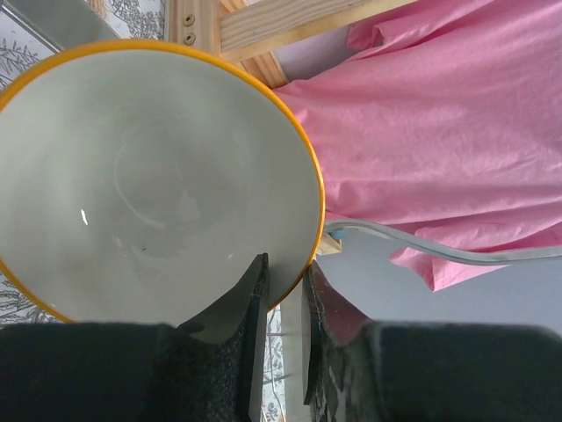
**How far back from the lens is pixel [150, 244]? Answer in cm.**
Close to 15.7 cm.

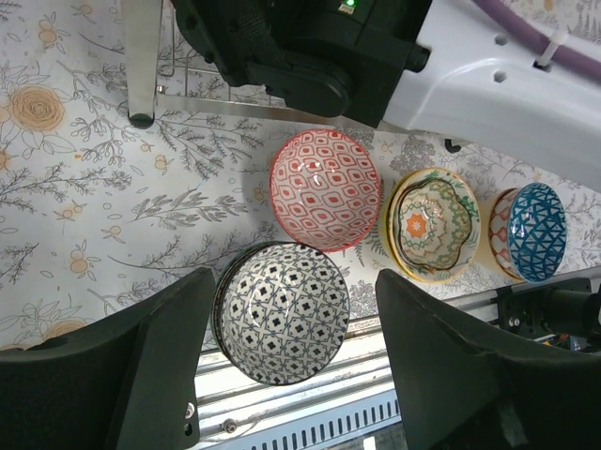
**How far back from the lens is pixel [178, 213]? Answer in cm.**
Close to 34.7 cm.

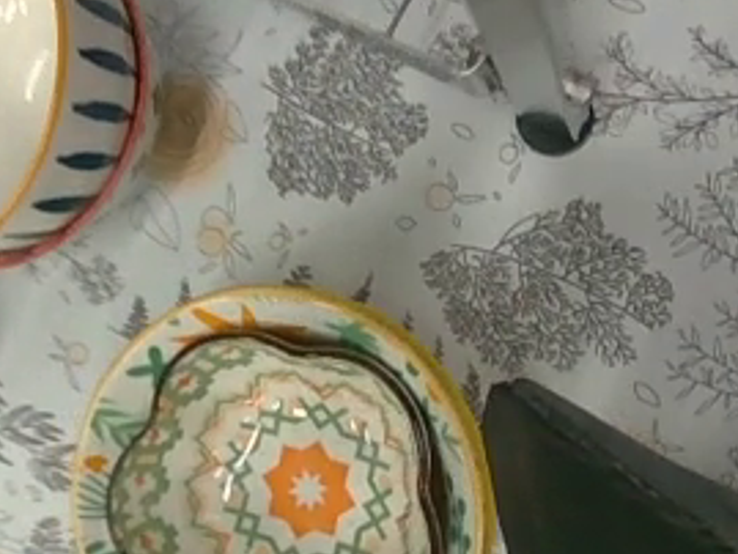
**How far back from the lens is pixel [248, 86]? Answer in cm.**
Close to 37.6 cm.

